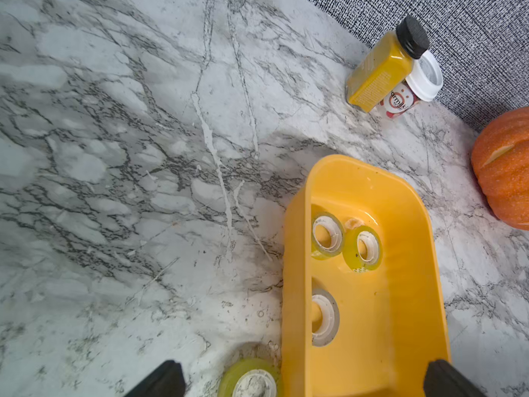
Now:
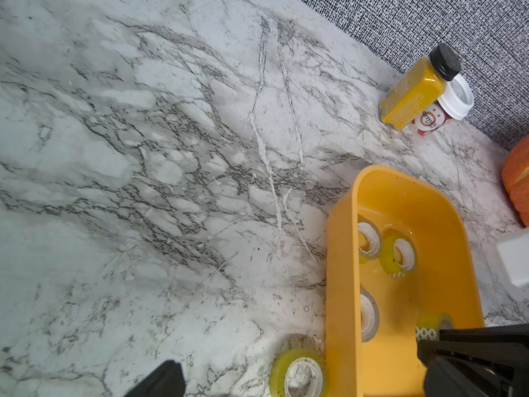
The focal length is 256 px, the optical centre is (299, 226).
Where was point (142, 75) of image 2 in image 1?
[47, 45]
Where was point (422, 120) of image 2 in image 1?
[391, 102]
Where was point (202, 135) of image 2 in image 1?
[131, 121]
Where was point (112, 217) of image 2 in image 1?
[10, 226]
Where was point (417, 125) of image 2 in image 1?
[386, 107]
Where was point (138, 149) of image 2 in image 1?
[44, 140]
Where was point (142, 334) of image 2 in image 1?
[56, 364]
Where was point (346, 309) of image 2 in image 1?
[298, 316]
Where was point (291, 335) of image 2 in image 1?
[243, 344]
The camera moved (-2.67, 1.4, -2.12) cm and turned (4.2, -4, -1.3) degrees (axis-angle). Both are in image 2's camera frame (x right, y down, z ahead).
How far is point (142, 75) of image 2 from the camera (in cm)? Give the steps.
Match in image 1: (47, 45)
Lens distortion: small, but non-square pixels can throw off triangulation
Depth by eye ≈ 23.1 cm
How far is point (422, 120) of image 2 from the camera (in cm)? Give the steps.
Match in image 1: (391, 102)
Lens distortion: small, but non-square pixels can throw off triangulation
Depth by eye ≈ 38.7 cm
